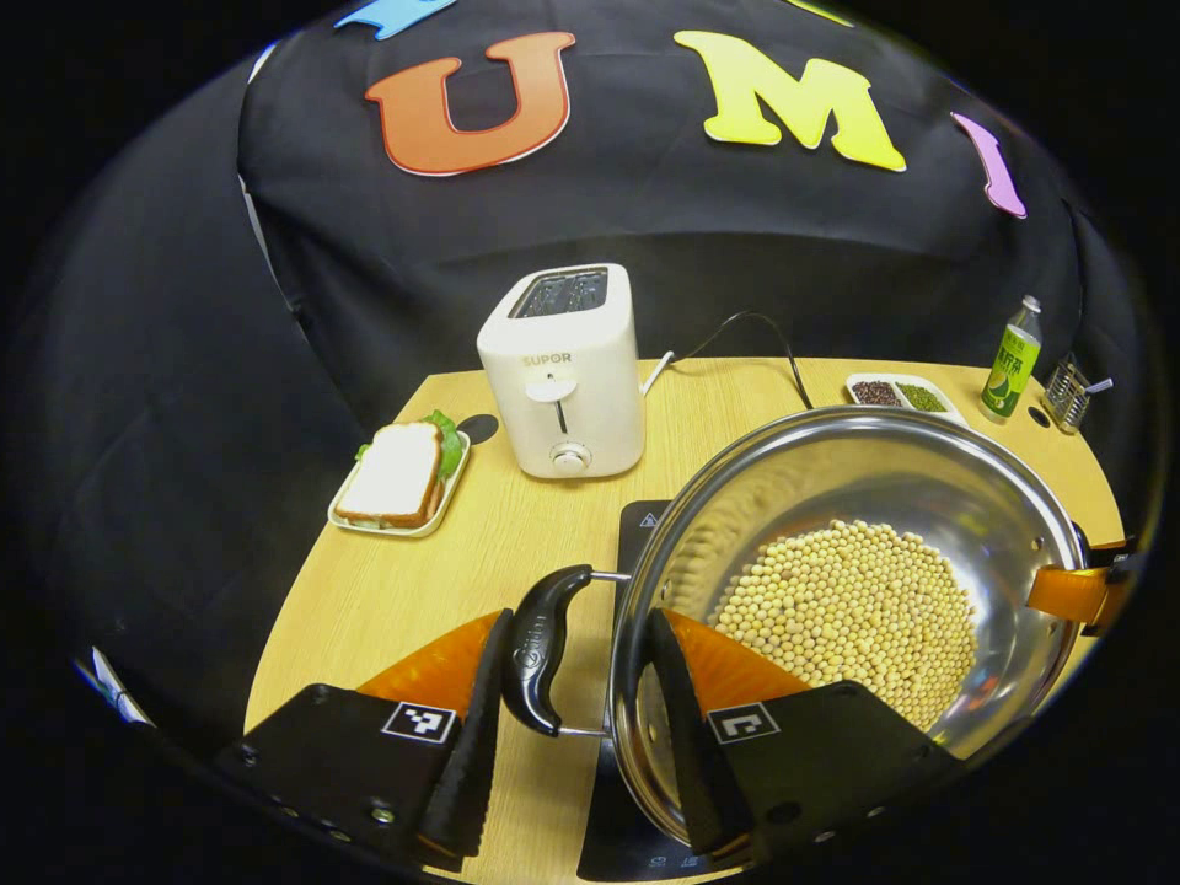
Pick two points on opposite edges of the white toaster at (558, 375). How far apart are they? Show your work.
Actual span ≈ 10.9 cm
Edges: (491, 386), (636, 364)
Span in the image = √((636 − 491)² + (386 − 364)²) = 147 px
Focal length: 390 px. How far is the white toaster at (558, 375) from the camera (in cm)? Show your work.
Depth = focal length × actual span ÷ span in the image = 390 × 10.9 ÷ 147 = 28.9 cm
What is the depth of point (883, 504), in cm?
19.4
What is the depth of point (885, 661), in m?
0.134
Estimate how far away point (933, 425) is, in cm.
16.4
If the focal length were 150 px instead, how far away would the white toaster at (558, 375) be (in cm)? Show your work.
Depth = focal length × actual span ÷ span in the image = 150 × 10.9 ÷ 147 = 11.1 cm
